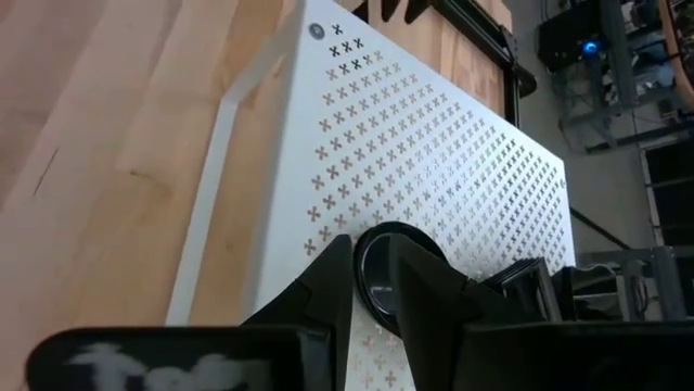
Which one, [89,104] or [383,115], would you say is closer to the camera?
[383,115]

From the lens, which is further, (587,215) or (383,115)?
(587,215)

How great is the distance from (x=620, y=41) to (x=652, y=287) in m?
1.89

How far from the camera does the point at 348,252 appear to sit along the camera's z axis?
0.302 ft

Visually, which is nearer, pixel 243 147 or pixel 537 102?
pixel 243 147

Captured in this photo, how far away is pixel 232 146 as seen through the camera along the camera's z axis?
1.033 feet

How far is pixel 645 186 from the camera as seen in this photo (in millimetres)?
4024

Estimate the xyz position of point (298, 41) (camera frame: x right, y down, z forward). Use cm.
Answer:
(-2.5, -8.0, 18.7)

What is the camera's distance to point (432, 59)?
539 millimetres

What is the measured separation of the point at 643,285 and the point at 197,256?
10.679 ft

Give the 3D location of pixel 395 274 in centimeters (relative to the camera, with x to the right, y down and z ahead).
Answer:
(1.4, 2.3, 9.9)

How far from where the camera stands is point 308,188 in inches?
6.67

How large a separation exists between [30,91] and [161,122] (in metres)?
0.08

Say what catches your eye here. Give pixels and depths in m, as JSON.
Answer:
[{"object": "round dark plate", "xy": [380, 285], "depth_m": 0.174}]

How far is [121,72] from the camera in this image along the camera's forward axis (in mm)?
272

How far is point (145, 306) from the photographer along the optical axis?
0.25m

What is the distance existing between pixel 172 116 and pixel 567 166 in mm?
3290

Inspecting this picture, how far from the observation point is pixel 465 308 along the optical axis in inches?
2.49
